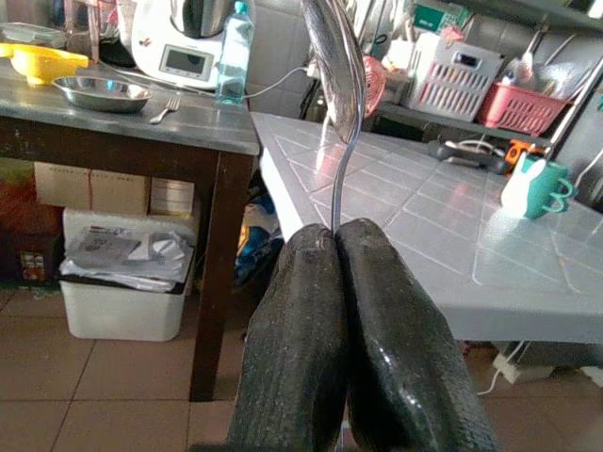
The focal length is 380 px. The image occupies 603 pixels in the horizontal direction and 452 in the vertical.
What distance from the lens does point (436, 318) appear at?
0.211 ft

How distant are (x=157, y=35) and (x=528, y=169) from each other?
0.910 metres

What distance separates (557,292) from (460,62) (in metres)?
0.785

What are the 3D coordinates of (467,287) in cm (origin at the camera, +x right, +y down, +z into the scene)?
(16.5, 6.7, 37.4)

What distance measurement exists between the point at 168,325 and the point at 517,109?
1207 mm

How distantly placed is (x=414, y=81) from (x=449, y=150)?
0.836 feet

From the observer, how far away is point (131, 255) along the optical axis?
41.07 inches

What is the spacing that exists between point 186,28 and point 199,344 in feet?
2.596

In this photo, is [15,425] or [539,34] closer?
[15,425]

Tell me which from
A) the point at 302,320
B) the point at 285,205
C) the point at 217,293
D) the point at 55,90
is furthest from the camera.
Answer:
the point at 217,293

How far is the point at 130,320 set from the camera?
108.0 centimetres

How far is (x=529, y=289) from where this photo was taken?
40.6cm

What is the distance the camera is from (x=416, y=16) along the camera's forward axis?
1187 mm

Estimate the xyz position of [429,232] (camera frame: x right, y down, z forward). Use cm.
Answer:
(16.3, 1.6, 48.3)

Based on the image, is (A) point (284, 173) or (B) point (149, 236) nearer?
(A) point (284, 173)

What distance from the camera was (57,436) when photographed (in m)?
0.852

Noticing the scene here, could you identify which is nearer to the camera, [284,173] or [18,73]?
[284,173]

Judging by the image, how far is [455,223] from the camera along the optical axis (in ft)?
1.762

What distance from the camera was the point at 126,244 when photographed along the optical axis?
108.6cm

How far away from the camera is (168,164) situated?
0.687 meters

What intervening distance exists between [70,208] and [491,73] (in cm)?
127.5

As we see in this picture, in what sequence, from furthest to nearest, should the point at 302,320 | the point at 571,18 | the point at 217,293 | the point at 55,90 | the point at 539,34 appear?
the point at 539,34
the point at 571,18
the point at 217,293
the point at 55,90
the point at 302,320

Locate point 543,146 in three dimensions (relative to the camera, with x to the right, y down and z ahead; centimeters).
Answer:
(76.3, -23.2, 119.2)
